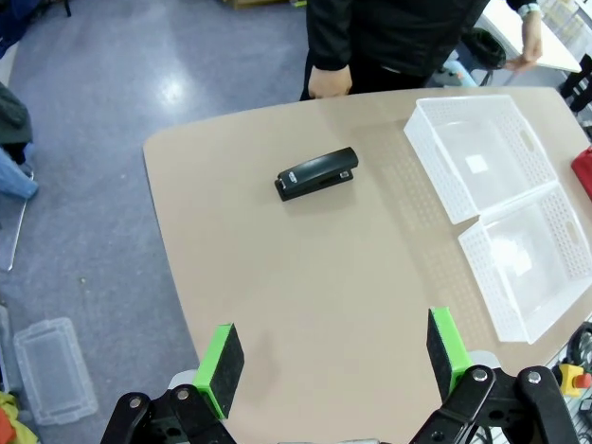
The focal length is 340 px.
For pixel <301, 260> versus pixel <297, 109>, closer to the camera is pixel <301, 260>.
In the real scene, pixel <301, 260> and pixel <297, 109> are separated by 26 cm, point to point.
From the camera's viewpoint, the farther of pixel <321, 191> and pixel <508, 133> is pixel <508, 133>.
